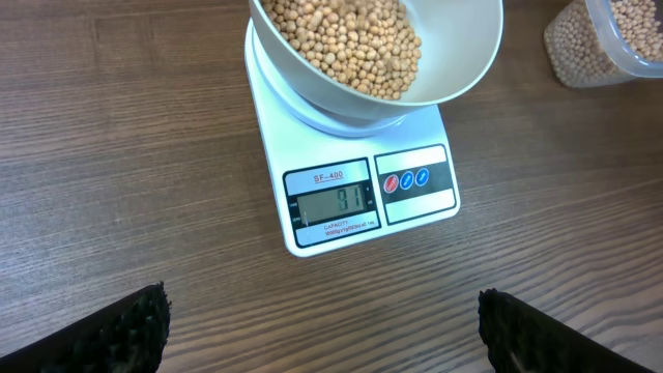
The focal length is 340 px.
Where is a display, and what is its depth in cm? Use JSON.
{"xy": [325, 205], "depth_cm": 24.6}
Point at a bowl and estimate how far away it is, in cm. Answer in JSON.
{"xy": [457, 25], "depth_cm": 24.5}
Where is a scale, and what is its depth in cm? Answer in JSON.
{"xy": [363, 174], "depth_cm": 25.7}
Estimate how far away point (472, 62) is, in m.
0.217
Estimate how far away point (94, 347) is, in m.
0.067
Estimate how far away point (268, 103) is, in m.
0.242
